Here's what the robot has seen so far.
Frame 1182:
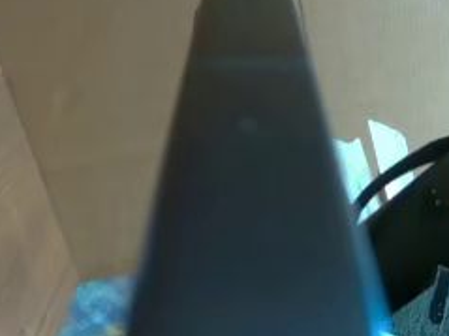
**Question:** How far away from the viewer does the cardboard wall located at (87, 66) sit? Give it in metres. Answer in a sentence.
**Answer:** The camera is 0.914 metres from the cardboard wall located at (87, 66).

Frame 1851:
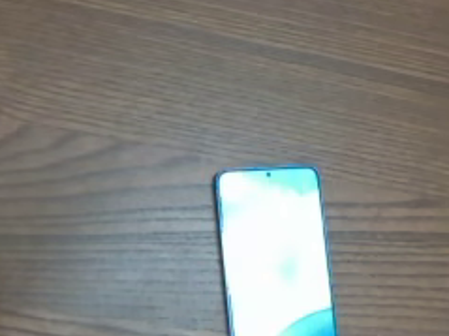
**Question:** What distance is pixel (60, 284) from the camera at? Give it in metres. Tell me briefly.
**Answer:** Close to 0.384 metres.

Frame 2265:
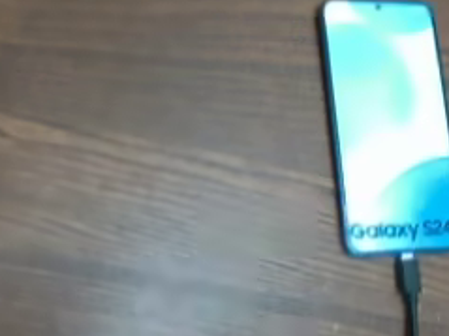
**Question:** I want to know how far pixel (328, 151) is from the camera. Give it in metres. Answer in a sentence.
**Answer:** Pixel (328, 151) sits about 0.366 metres away.

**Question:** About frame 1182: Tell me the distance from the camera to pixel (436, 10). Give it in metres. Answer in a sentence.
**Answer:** It's 0.920 metres away.

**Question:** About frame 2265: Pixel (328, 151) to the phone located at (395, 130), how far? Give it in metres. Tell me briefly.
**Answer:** Straight line: 0.042 metres.

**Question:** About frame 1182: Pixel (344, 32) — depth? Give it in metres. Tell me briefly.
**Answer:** About 0.923 metres.

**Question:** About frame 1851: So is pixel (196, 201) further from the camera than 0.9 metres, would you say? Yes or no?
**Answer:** No.

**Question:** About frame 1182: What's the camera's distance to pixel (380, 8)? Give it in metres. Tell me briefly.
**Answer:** Estimated at 0.916 metres.

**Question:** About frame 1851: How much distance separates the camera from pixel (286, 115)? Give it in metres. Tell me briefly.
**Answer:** Roughly 0.451 metres from the viewpoint.

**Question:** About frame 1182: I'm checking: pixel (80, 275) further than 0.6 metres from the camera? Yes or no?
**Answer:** Yes.

